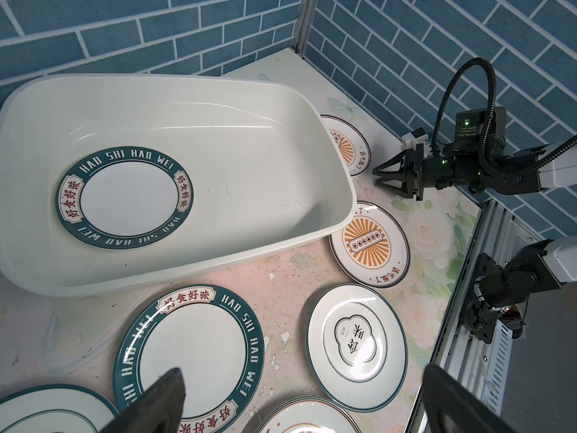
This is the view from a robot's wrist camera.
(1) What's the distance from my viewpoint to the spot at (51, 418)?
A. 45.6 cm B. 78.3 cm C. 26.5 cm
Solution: C.
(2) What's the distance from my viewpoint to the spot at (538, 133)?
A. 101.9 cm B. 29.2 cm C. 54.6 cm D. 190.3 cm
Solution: C.
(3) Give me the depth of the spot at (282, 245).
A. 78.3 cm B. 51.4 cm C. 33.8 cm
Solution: C.
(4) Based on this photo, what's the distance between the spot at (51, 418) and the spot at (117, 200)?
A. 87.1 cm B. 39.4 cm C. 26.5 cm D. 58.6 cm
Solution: C.
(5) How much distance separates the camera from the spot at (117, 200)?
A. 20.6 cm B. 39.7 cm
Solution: B.
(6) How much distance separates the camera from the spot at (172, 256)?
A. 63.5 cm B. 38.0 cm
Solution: B.
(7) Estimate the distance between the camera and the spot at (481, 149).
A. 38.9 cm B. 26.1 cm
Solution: A.
